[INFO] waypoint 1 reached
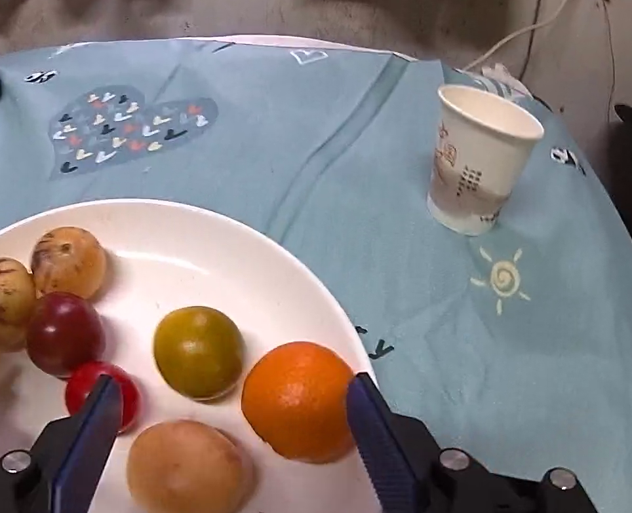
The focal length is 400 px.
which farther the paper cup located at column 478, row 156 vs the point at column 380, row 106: The point at column 380, row 106.
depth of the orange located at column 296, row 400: 13cm.
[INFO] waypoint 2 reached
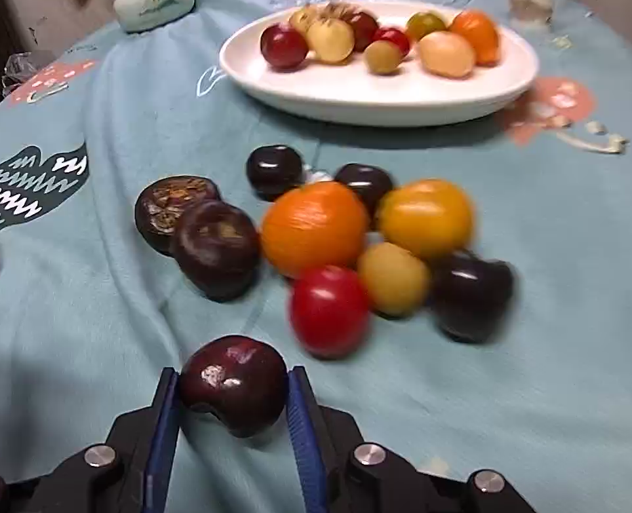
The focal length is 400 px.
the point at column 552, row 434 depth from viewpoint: 12cm.
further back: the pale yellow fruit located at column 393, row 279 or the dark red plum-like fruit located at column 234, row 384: The pale yellow fruit.
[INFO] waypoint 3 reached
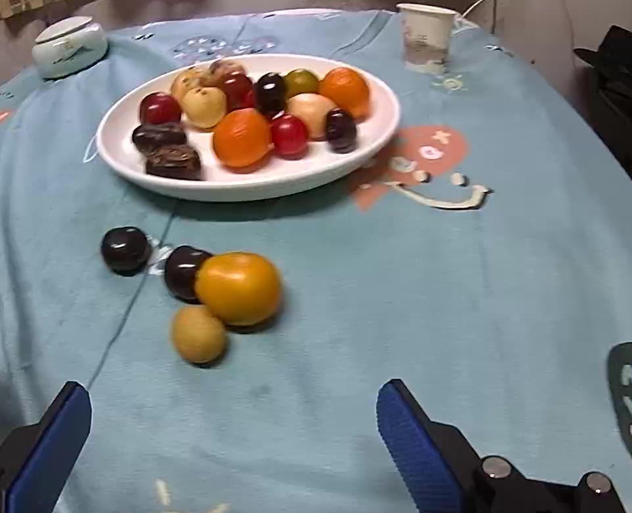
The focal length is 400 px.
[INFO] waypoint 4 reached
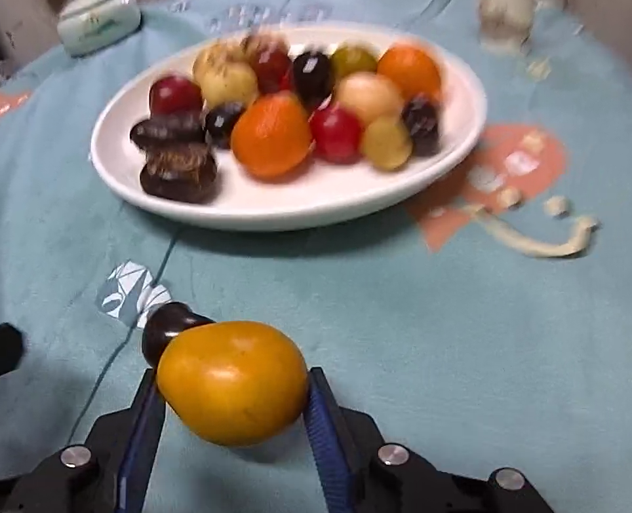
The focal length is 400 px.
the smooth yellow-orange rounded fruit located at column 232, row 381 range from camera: 9cm.
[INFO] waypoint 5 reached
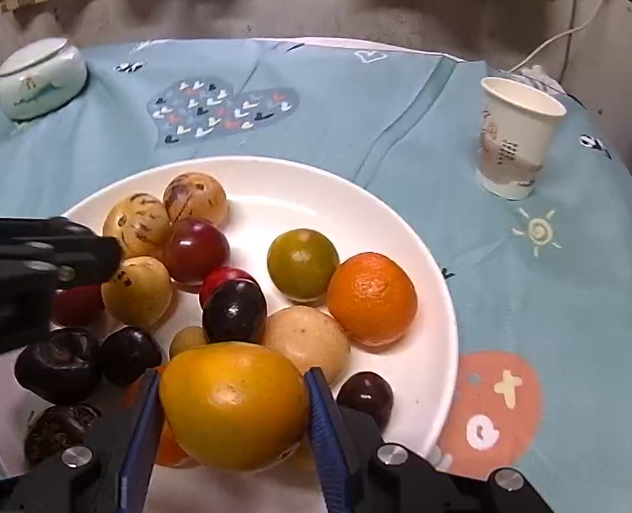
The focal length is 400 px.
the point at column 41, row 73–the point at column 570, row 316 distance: 59cm.
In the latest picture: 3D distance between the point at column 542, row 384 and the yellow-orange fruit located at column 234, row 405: 19cm.
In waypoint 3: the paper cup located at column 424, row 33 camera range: 42cm.
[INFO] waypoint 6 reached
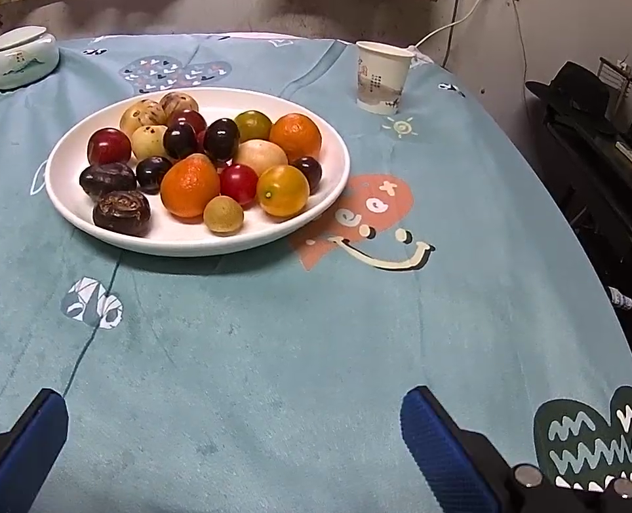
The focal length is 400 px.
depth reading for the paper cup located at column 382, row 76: 45cm.
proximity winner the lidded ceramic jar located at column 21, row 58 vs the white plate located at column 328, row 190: The white plate.
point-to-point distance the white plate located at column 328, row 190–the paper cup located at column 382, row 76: 23cm.
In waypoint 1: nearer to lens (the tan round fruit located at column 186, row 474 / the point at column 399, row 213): The tan round fruit located at column 186, row 474.
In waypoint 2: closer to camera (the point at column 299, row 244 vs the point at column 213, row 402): The point at column 213, row 402.
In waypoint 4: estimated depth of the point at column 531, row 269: 17cm.
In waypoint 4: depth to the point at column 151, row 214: 22cm.
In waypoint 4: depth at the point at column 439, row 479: 7cm.
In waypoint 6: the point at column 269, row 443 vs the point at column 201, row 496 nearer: The point at column 201, row 496.
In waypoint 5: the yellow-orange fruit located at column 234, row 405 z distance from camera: 9cm.
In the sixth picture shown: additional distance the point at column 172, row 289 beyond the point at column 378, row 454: 6cm.
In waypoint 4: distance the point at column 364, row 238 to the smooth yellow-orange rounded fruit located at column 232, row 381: 11cm.
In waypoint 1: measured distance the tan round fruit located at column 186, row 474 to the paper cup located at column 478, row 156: 22cm.
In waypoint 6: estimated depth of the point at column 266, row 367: 22cm.
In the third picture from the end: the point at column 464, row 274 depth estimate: 17cm.
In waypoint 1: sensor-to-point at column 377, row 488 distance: 9cm.
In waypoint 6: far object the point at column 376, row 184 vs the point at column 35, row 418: The point at column 376, row 184.
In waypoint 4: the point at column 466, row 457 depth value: 12cm.
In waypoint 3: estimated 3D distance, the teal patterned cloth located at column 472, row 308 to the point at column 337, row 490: 12cm.
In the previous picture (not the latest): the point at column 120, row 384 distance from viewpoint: 17cm.
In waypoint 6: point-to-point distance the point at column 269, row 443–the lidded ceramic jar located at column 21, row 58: 64cm.
